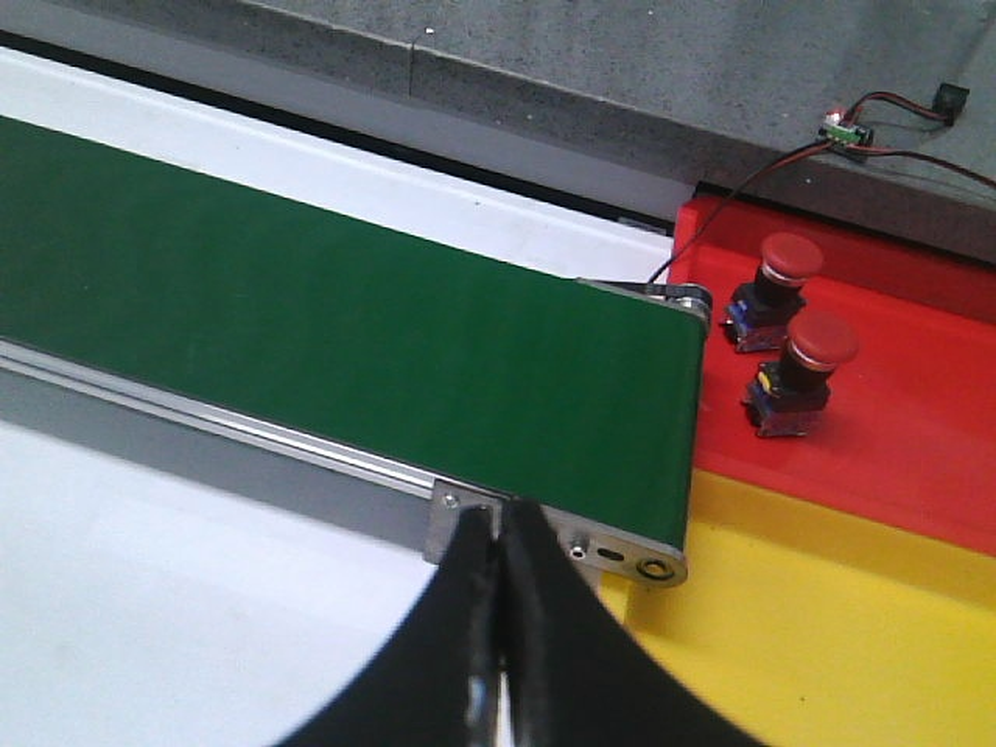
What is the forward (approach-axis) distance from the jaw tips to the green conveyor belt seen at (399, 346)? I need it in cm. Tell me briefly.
25.8 cm.

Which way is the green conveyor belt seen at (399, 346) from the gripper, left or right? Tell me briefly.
Left, that's it.

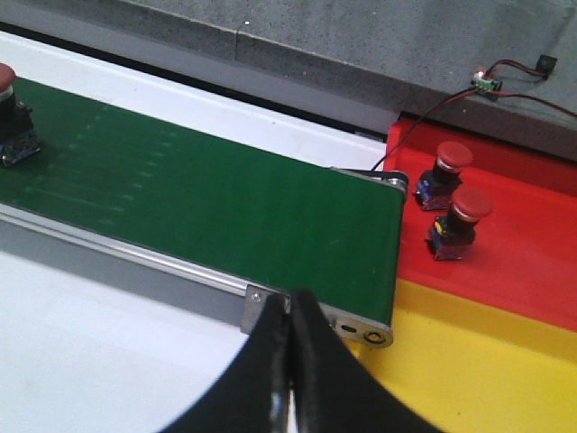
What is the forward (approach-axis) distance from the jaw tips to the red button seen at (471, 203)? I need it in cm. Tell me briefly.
29.3 cm.

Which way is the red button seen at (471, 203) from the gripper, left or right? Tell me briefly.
Right, that's it.

